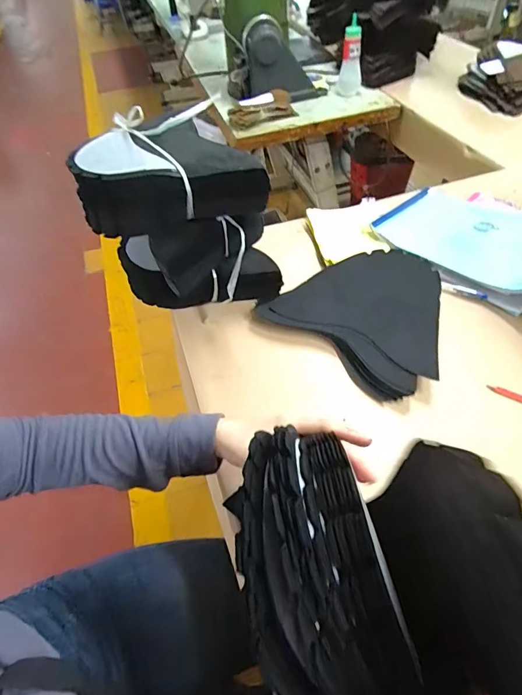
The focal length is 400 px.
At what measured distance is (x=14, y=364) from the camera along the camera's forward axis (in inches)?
73.10

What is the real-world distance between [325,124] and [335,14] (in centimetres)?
51.3

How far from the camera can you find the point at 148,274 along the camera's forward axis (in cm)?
62.2

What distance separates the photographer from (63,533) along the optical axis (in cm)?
106.7

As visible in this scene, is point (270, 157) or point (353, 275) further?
point (270, 157)

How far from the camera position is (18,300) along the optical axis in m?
2.000

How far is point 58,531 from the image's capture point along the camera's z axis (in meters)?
1.068

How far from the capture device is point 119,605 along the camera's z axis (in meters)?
0.493

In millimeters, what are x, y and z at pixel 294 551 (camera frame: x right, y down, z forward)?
(20, 119, 233)

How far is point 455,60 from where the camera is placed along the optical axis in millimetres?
1217

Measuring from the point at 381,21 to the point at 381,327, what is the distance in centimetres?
110.1

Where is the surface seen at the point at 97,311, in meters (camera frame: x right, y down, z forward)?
(-0.868, -0.190, 2.115)

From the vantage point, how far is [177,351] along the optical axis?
65.0 centimetres

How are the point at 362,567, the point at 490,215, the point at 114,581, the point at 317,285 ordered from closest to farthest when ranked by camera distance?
the point at 362,567 → the point at 114,581 → the point at 317,285 → the point at 490,215

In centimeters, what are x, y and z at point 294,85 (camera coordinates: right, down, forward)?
(10.8, -84.6, 128.7)

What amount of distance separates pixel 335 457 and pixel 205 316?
0.411 meters

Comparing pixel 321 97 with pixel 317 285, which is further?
pixel 321 97

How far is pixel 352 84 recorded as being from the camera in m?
1.220

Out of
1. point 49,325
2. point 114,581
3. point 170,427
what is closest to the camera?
point 170,427

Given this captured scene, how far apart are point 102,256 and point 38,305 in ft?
1.636

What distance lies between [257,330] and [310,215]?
0.959 ft

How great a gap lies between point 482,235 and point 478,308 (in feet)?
0.548

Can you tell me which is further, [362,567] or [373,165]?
[373,165]
